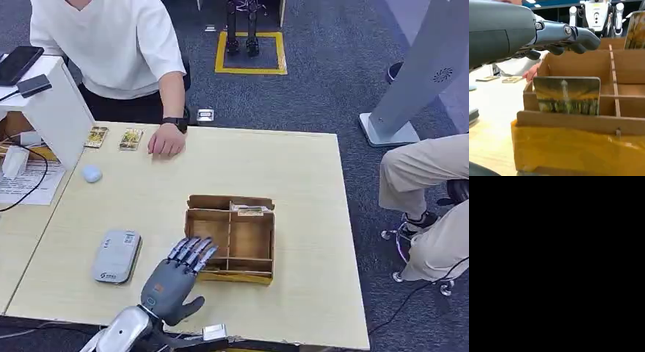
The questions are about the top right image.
Input: How far from the camera would you say the point at (x=508, y=144) is?
Output: 22.1 centimeters.
Input: How far from the camera would you say the point at (x=576, y=16) is?
Output: 199.9 centimeters.
Input: How far from the camera would you say the point at (x=508, y=128) is?
Output: 26.3 centimeters.
Input: How far from the camera would you say the point at (x=600, y=31) is?
Output: 187.2 centimeters.
